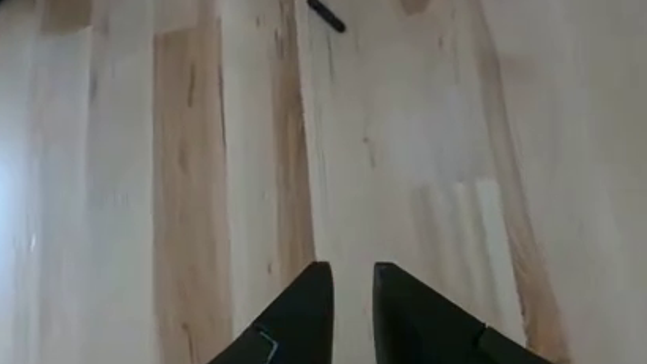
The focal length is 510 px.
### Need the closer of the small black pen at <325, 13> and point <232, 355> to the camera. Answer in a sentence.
Of the small black pen at <325, 13> and point <232, 355>, the camera is closer to point <232, 355>.

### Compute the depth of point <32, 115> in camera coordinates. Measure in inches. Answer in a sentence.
From the lens, point <32, 115> is about 12.2 inches away.

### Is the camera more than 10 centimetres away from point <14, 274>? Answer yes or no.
yes

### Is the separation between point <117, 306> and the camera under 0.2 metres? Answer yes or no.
no

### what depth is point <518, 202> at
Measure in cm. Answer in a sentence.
The camera sees point <518, 202> at a depth of 22.8 centimetres.

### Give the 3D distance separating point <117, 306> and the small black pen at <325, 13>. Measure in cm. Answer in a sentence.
The distance separating point <117, 306> and the small black pen at <325, 13> is roughly 19.0 centimetres.

